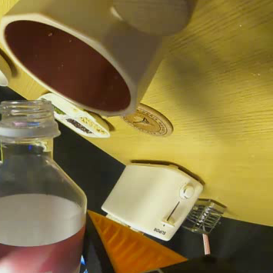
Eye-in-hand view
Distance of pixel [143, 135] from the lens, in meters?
Roughly 0.493 m.
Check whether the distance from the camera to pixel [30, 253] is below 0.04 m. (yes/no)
No.
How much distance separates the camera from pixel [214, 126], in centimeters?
Roughly 34.4 cm.
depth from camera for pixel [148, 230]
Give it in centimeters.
Roughly 47.5 cm.
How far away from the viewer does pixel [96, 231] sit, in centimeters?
Roughly 12.3 cm.
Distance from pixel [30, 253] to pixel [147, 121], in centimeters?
Roughly 33.7 cm.
